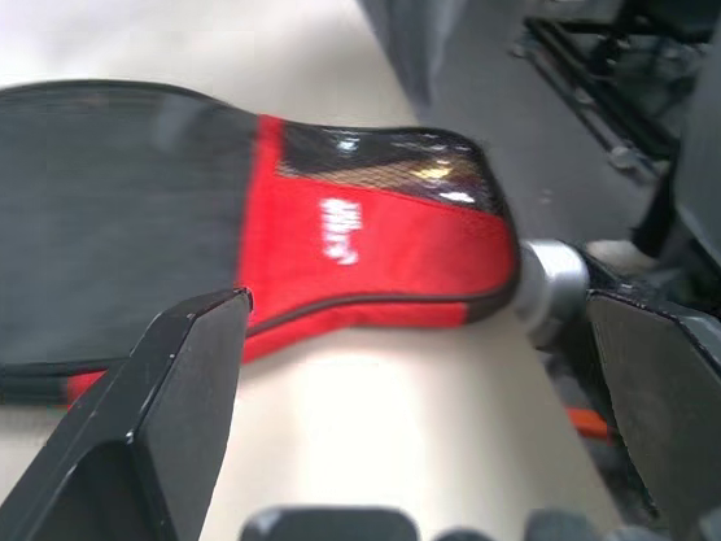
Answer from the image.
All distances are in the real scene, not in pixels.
Point 135,452 and point 492,321 sit about 177 millimetres from each other.
From where the picture was taken, point 492,321 is about 217 millimetres away.
Between point 667,463 and point 397,203, the more distant from the lens is point 397,203.
